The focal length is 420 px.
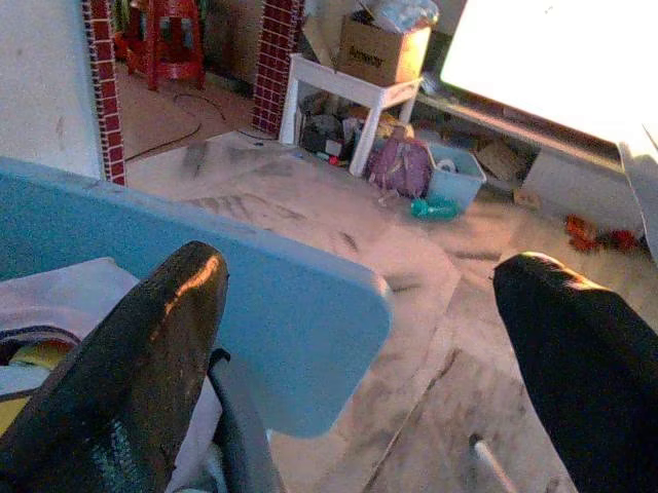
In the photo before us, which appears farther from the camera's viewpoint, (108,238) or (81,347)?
(108,238)

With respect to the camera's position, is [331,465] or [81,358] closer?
[81,358]

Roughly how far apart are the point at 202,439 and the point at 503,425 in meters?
0.942

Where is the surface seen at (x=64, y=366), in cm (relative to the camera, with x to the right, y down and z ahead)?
(-4.0, 1.8, 6.1)

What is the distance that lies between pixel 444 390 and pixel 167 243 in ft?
2.902

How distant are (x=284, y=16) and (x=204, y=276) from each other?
1.870 metres

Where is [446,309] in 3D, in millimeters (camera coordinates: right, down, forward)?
(351, 202, 1250)

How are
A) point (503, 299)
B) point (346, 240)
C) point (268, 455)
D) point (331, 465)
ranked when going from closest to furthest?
point (503, 299)
point (268, 455)
point (331, 465)
point (346, 240)

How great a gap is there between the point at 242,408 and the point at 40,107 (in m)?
1.095

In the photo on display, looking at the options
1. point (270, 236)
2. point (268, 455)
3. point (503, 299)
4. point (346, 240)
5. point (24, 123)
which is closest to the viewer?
point (503, 299)

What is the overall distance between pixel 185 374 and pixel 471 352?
116.4cm

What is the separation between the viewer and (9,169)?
327mm

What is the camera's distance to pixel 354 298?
30.7 centimetres

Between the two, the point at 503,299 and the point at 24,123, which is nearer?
the point at 503,299

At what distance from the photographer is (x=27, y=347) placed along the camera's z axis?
0.634ft

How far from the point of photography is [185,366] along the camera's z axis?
0.077 meters

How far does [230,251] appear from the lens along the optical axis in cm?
31.4

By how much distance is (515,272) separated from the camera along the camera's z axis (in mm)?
94

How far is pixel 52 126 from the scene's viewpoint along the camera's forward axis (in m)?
1.055

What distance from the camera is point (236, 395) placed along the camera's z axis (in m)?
0.259

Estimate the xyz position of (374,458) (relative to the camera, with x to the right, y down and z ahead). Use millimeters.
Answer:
(92, 454, 865)

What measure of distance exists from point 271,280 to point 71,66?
1.048 meters

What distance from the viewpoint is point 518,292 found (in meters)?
0.092
